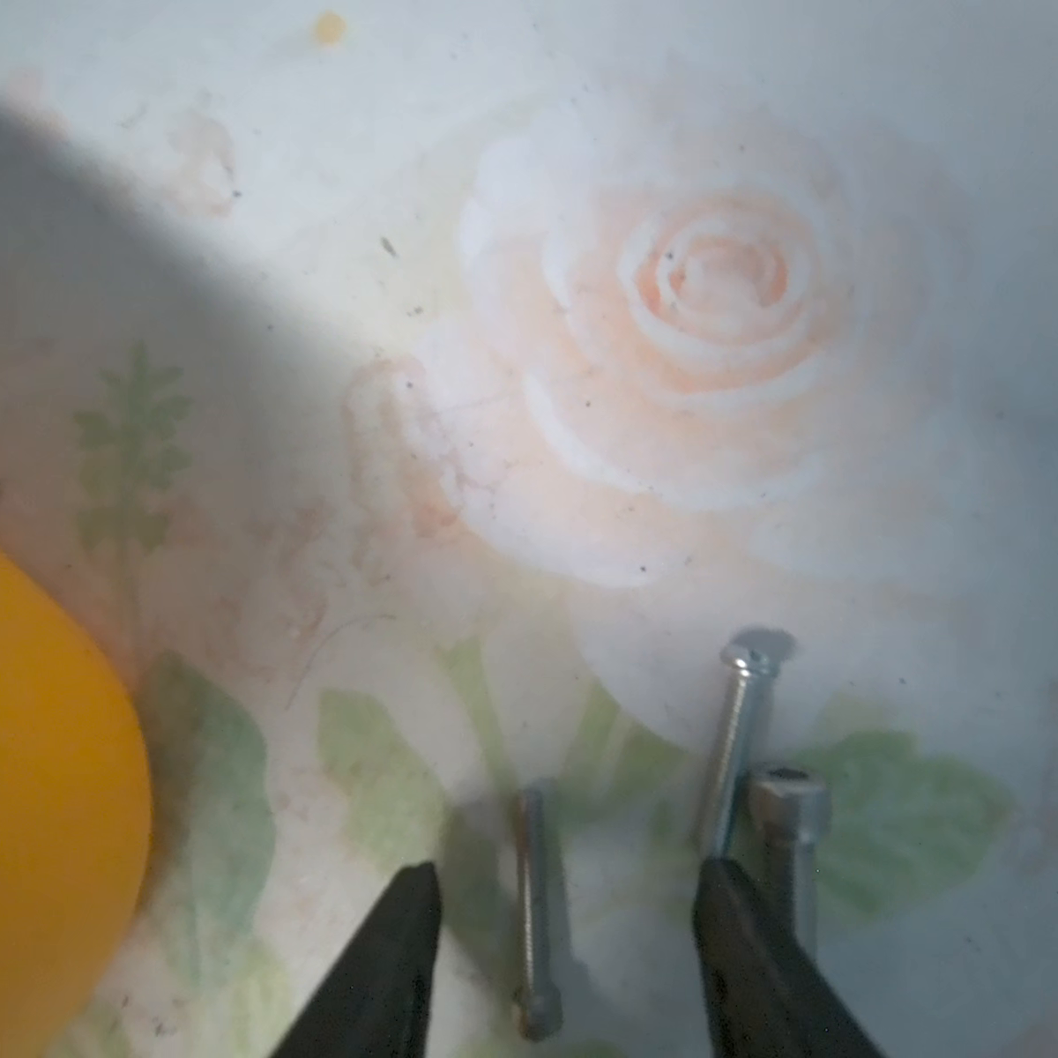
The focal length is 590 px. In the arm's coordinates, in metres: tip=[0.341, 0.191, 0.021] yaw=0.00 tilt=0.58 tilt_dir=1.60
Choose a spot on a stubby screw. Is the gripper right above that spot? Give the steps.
Stubby screw: pixel (535, 997)
Going straight down, the gripper lands at: (557, 867)
Offset right in the picture: about -0.004 m
Offset up in the picture: about -0.019 m
Picture right, in the arm's axes = (cos(yaw), sin(yaw)) = (cos(0.00), sin(0.00)) = (1.000, 0.000)
Picture up, in the arm's axes = (-sin(yaw), cos(yaw)) = (0.000, 1.000)
Move = offset right * picture right + offset up * picture up = -0.004 * (1.000, 0.000) + (-0.019) * (0.000, 1.000) = (-0.004, -0.019) m
New position = tip + move = (0.341, 0.191) + (-0.004, -0.019) = (0.337, 0.172) m
Distance to move = sqrt((-0.004)^2 + (-0.019)^2) = 0.019 m
Lined up (within 0.02 m)? 0.019 < 0.02, so yes
